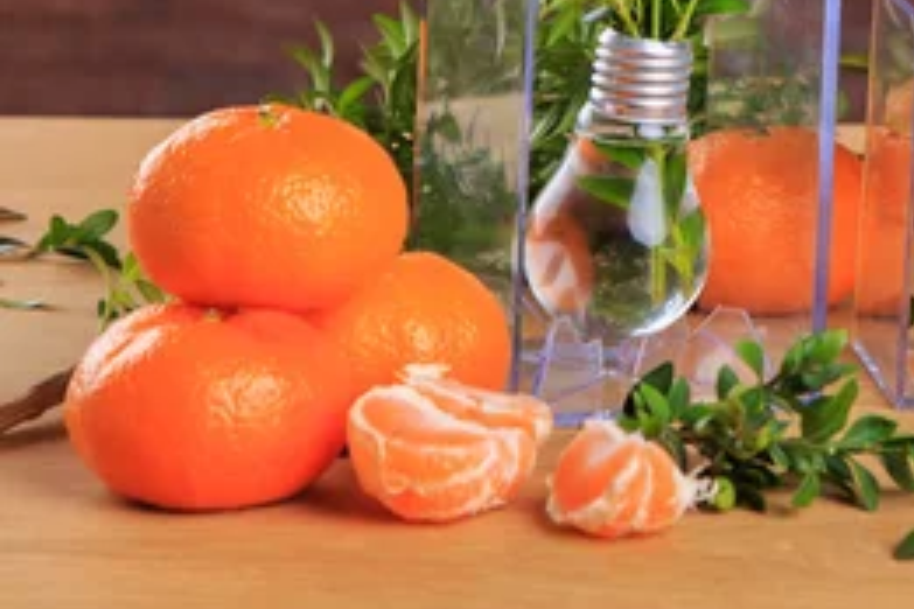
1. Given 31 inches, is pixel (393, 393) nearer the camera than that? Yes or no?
No
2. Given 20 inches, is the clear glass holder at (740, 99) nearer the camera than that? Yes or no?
No
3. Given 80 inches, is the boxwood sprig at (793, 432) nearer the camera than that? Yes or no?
Yes
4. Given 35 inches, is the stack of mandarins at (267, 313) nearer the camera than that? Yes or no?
No
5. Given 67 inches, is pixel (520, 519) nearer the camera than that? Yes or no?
Yes
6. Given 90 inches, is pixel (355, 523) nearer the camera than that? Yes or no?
Yes
